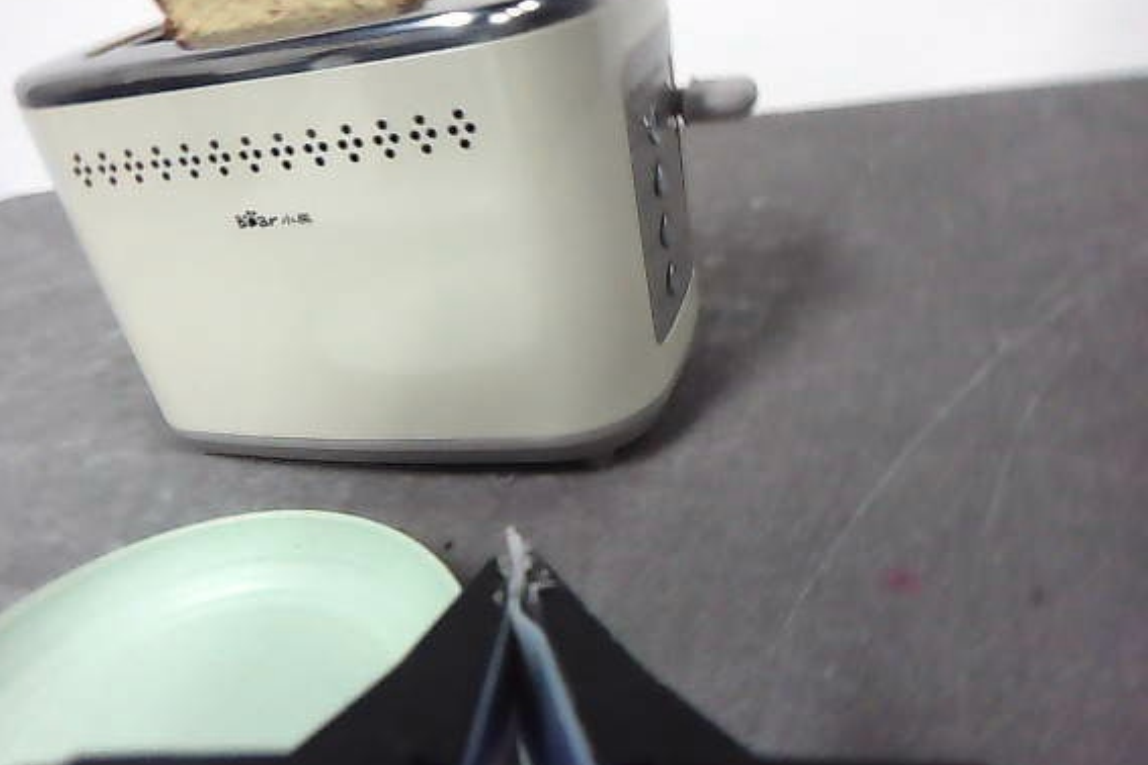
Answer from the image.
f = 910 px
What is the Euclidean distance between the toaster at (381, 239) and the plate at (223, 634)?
15.1 cm
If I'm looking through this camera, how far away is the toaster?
32.4 cm
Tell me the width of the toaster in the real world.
17.0 cm
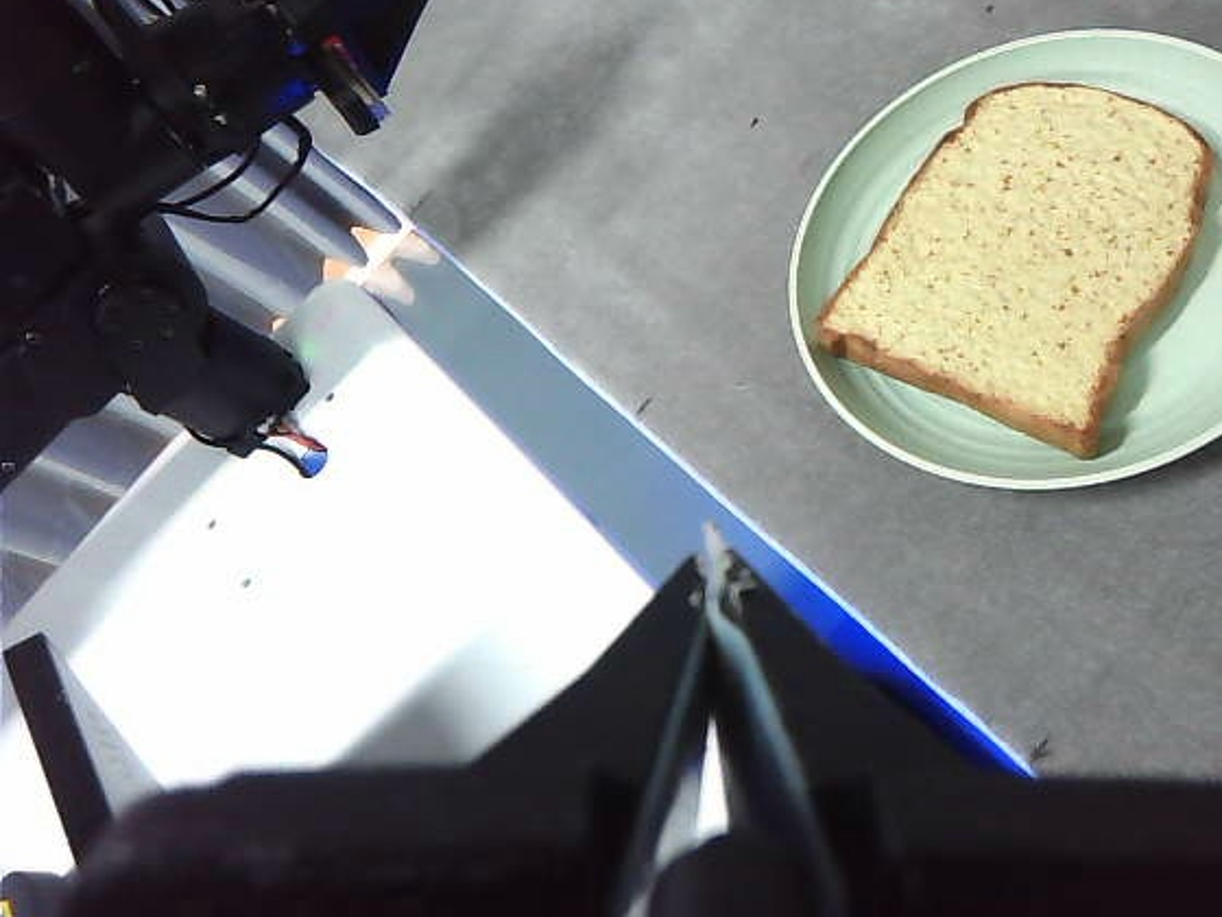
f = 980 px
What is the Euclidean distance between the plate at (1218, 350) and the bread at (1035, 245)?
7.4 cm
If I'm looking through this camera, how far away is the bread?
37.7 cm
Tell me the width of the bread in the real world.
11.0 cm
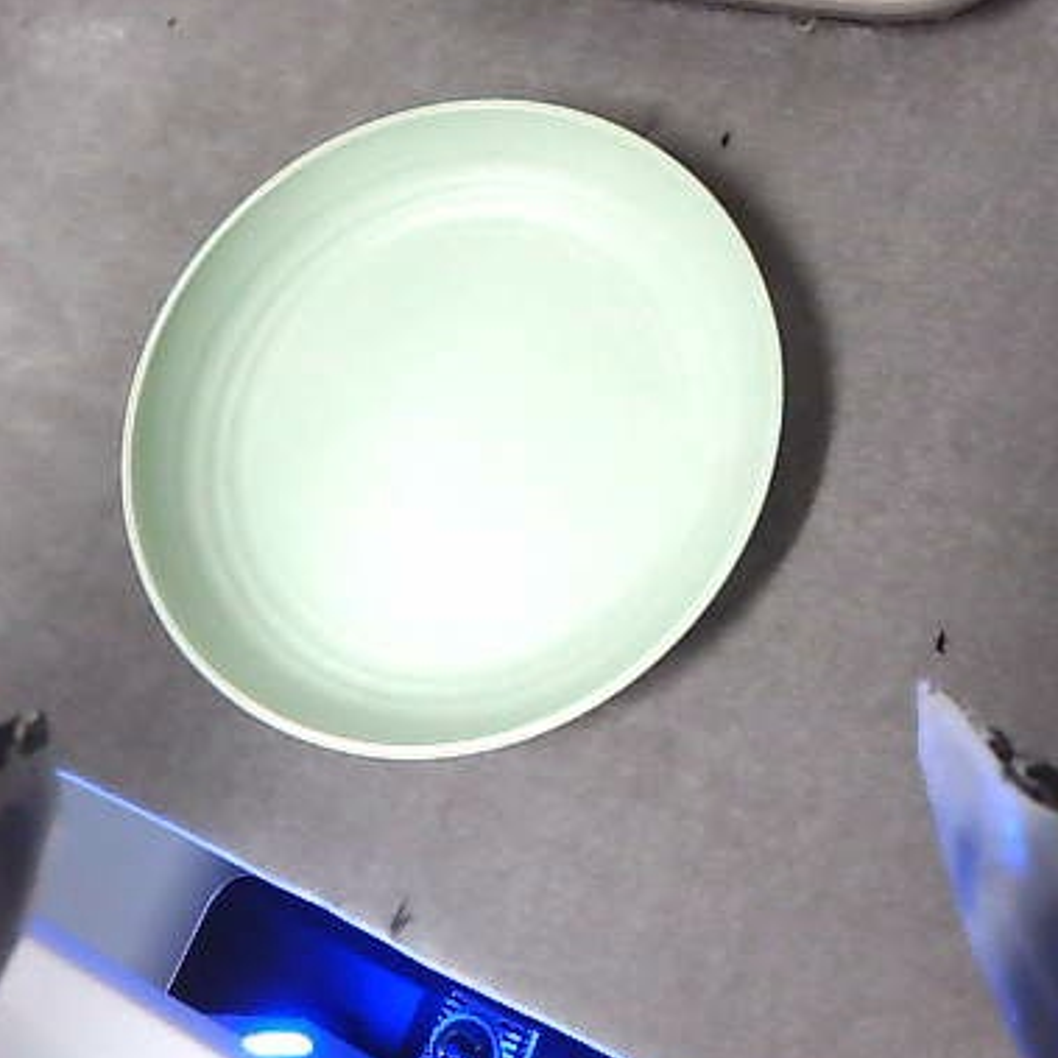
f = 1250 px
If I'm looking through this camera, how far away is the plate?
38.0 cm
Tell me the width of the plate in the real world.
19.8 cm
